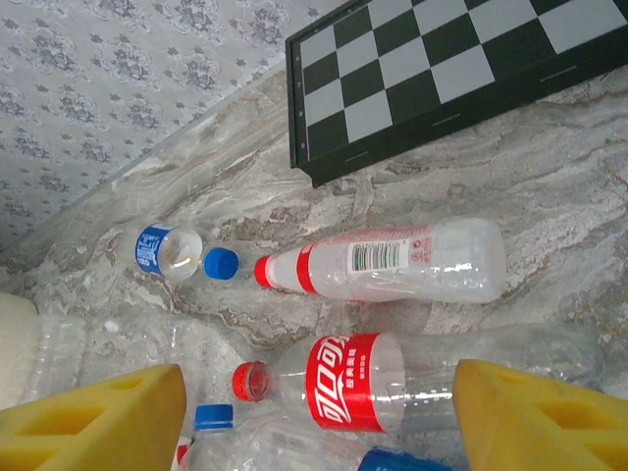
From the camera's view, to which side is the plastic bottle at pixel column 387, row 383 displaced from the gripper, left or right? right
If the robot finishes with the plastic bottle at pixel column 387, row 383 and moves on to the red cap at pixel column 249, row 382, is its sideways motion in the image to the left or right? left
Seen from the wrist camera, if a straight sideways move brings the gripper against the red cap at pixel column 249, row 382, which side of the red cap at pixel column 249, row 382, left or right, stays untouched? left
